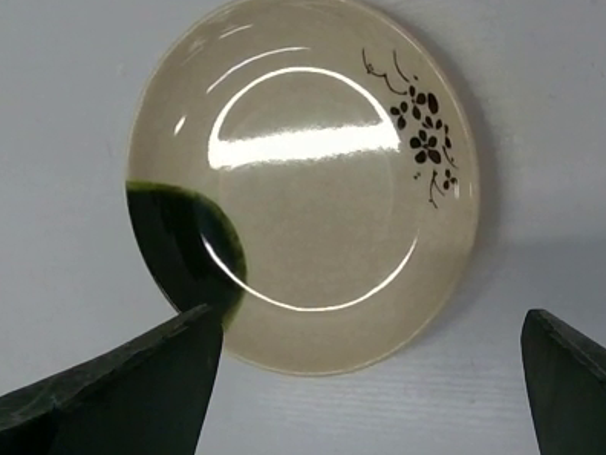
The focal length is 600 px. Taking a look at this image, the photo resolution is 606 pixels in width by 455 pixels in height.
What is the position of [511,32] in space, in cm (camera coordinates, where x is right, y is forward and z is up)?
(7.6, 21.2, 7.1)

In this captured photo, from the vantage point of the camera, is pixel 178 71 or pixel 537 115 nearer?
pixel 537 115

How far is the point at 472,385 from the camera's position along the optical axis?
0.777 feet

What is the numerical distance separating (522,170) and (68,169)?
8.37 inches

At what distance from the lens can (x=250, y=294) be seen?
27.0cm

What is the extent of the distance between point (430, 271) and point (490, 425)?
0.069 metres

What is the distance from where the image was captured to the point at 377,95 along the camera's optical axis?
0.234m

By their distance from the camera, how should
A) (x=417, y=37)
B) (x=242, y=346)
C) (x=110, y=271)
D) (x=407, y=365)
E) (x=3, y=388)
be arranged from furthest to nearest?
(x=3, y=388)
(x=110, y=271)
(x=242, y=346)
(x=407, y=365)
(x=417, y=37)

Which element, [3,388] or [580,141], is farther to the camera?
[3,388]

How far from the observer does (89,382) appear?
0.328 feet

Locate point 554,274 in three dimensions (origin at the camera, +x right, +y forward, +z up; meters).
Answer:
(0.095, 0.217, -0.018)

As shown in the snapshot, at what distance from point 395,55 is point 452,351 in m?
0.118

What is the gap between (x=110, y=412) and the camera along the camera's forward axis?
9.8 cm

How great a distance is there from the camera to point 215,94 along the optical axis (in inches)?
10.28

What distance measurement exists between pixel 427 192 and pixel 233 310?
0.102 metres

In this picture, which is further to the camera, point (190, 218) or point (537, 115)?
point (190, 218)

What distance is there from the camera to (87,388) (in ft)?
0.317

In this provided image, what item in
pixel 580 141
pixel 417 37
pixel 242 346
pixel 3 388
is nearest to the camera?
pixel 580 141

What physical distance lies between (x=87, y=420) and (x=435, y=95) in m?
0.164

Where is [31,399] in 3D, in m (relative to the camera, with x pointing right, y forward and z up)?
(-0.040, 0.094, -0.025)

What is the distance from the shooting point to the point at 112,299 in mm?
307

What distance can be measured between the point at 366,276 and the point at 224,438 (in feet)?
0.369

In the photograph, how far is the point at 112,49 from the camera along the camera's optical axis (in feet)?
0.936
